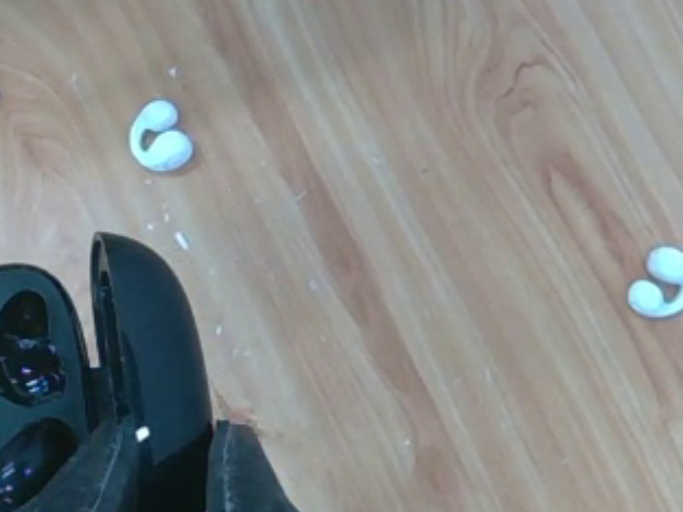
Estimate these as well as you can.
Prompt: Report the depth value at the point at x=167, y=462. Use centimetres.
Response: Approx. 13.4 centimetres

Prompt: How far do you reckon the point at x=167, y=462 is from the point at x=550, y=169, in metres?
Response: Approx. 0.287 metres

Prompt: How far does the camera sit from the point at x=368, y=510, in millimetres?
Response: Approx. 348 millimetres

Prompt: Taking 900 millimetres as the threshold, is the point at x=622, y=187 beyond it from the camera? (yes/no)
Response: No

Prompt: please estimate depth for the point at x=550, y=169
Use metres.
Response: Approx. 0.393 metres

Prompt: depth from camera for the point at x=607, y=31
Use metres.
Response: Approx. 0.411 metres

